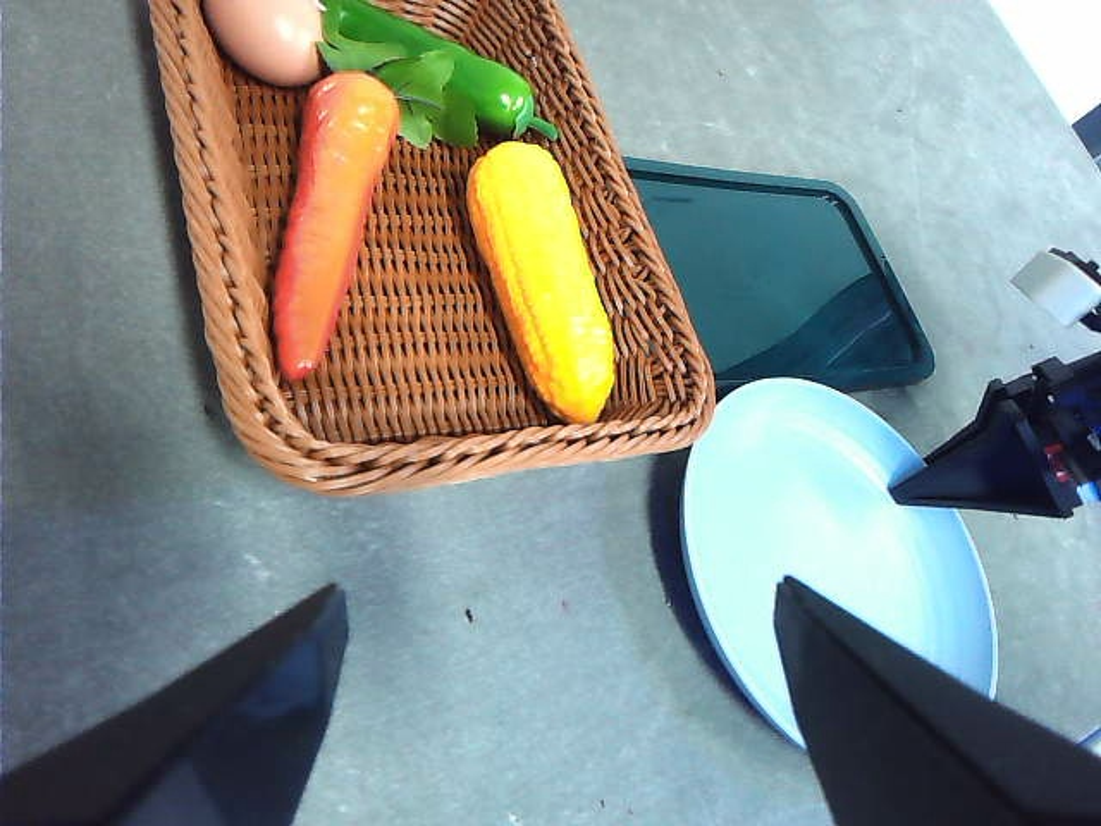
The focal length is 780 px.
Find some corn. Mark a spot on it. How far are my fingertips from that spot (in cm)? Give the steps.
Where the fingertips would meet: at (569, 601), depth ≈ 12.3 cm
Corn: at (542, 281), depth ≈ 33.3 cm
Ahead = object depth - fingertip depth = 33.3 - 12.3 = 21.0 cm
Right of the fingertips ≈ -1.0 cm
Down from the fingertips ≈ -8.6 cm
Distance = sqrt(ahead^2 + right^2 + down^2) = sqrt(21.0^2 + (-1.0)^2 + (-8.6)^2) = 22.7 cm
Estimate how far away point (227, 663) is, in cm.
9.5
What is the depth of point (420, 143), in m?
0.390
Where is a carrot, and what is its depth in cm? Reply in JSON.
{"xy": [329, 191], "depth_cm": 31.4}
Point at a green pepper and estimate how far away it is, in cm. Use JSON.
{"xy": [496, 93], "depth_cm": 37.8}
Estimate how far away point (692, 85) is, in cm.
57.1
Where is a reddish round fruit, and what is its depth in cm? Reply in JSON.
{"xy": [267, 31], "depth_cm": 33.8}
